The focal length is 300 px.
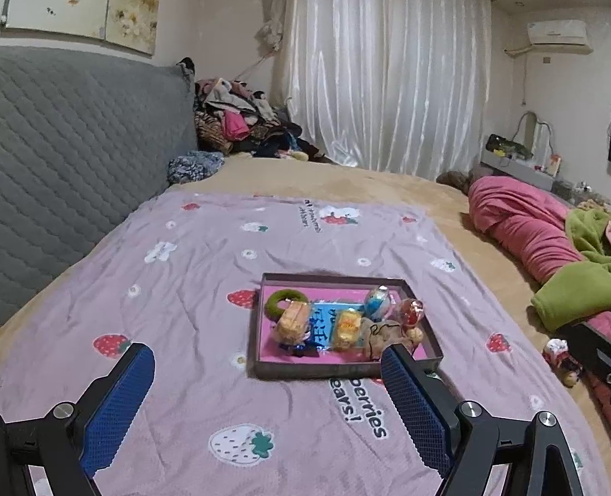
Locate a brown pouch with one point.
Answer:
[387,339]

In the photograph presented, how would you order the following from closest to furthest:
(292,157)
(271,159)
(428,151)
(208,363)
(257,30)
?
(208,363) < (271,159) < (292,157) < (257,30) < (428,151)

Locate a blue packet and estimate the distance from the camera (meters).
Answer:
(326, 325), 0.523 meters

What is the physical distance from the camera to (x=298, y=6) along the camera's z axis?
2040 mm

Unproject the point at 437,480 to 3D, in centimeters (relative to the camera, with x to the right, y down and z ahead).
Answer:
(17.2, 27.6, 25.8)

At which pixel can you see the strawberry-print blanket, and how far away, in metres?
[188,416], 0.315 metres

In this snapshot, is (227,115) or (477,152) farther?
(477,152)

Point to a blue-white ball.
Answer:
(378, 302)

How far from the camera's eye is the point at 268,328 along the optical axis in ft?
1.627

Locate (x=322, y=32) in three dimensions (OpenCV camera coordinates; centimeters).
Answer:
(20.6, -190.3, 216.9)

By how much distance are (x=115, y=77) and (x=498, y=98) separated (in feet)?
11.538

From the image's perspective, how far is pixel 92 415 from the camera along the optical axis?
0.185 feet

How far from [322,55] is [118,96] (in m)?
2.025

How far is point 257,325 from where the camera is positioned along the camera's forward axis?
1.521 ft

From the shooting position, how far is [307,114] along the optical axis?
2470 millimetres

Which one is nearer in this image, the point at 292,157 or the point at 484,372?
the point at 484,372

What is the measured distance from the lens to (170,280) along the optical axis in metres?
0.570

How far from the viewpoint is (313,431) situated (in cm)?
33.1

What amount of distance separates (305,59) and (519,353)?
8.606ft

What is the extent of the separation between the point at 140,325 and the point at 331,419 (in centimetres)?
34.4

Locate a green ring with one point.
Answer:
(279,296)

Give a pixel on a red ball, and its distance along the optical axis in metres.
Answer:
(412, 312), 0.500 metres

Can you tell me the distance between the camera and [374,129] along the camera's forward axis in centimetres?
258.7
